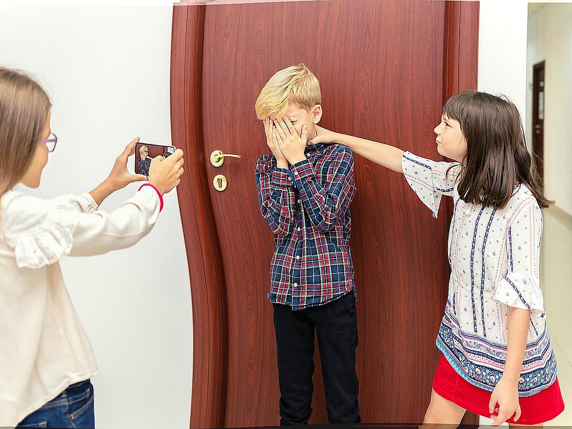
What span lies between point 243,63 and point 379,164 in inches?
19.8

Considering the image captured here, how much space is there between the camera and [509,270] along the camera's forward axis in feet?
4.19

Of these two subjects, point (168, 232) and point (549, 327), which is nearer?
point (168, 232)

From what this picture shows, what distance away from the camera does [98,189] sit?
134 cm

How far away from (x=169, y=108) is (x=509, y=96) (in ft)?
3.18

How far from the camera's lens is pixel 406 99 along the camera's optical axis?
64.0 inches

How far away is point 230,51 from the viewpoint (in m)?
1.74

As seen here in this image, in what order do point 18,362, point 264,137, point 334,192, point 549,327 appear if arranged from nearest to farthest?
point 18,362 < point 334,192 < point 264,137 < point 549,327

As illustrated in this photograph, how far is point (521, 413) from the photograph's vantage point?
1.37 m

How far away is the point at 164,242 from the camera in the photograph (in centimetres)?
184

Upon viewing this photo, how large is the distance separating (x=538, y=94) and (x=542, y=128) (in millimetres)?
489

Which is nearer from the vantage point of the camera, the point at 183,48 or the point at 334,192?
the point at 334,192

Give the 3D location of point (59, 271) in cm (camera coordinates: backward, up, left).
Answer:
(-112, -11, 44)

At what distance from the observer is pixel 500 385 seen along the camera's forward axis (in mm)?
1271

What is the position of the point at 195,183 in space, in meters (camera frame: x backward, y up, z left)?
(-1.76, 0.10, 0.27)

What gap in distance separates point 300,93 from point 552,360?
0.88 m

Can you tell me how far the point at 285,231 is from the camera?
4.98 feet

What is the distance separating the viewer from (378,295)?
174 centimetres

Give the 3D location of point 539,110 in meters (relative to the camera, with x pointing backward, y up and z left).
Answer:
(-8.09, 1.41, -3.43)

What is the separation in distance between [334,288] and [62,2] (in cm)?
117

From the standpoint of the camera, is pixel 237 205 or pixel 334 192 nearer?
pixel 334 192

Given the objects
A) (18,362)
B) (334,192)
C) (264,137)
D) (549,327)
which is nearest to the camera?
(18,362)

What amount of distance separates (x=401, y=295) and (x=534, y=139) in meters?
7.26
